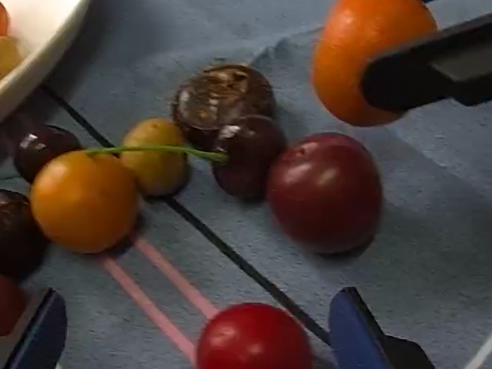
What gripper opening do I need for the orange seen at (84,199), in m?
0.038 m
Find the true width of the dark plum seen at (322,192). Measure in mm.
36 mm
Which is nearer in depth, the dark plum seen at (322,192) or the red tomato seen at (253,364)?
The red tomato
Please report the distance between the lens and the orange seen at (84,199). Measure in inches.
6.1 in
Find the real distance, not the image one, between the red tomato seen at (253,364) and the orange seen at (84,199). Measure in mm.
77 mm
